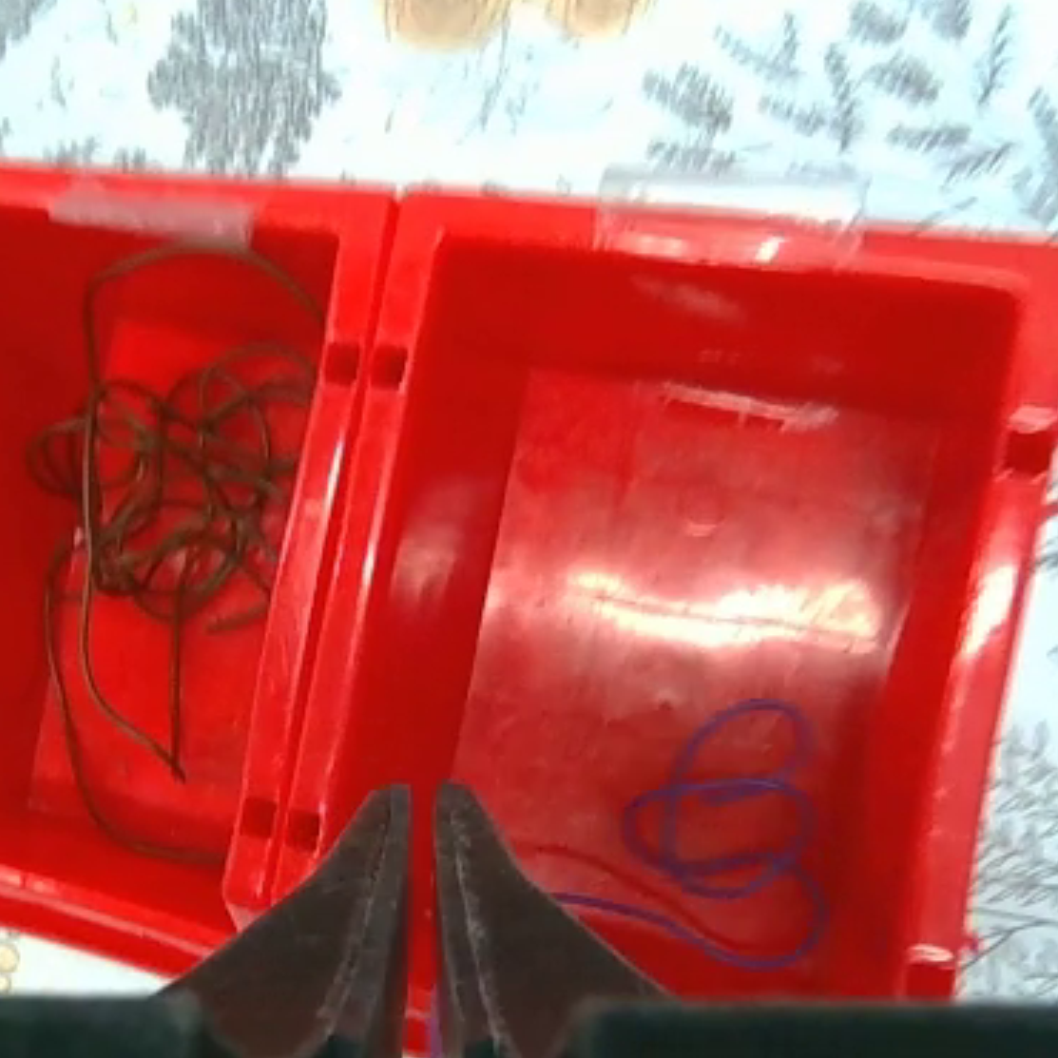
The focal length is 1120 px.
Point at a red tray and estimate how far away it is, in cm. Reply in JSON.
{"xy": [668, 494], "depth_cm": 27.0}
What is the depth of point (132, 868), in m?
0.287
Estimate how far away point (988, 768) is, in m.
0.181
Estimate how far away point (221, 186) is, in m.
0.221
